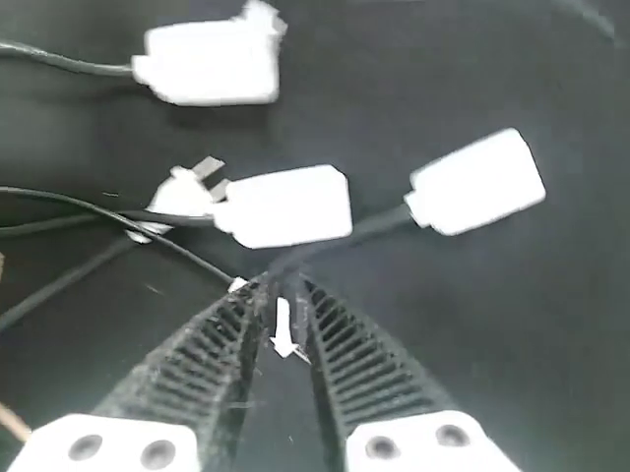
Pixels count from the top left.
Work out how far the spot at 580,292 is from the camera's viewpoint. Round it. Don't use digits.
Twenty-three centimetres.
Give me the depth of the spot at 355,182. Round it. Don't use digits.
Twenty-two centimetres.
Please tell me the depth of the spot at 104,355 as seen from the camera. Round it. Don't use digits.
Twenty-one centimetres.
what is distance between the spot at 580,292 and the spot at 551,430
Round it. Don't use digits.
Seven centimetres.
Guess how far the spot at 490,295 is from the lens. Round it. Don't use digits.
Twenty-two centimetres.
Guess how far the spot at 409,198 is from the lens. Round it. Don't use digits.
Twenty centimetres.
